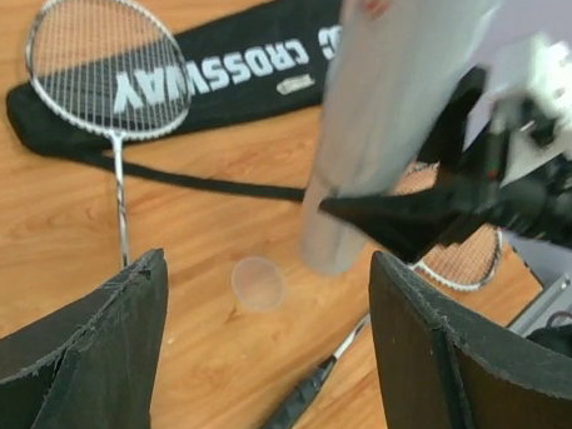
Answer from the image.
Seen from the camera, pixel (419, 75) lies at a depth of 25 centimetres.
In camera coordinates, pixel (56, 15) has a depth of 67 centimetres.
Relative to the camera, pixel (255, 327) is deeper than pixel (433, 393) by 50 centimetres.
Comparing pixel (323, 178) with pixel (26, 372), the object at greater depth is pixel (323, 178).
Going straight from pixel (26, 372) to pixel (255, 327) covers 54 centimetres.
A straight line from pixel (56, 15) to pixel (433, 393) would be 72 centimetres long.
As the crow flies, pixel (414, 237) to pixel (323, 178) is 7 centimetres.
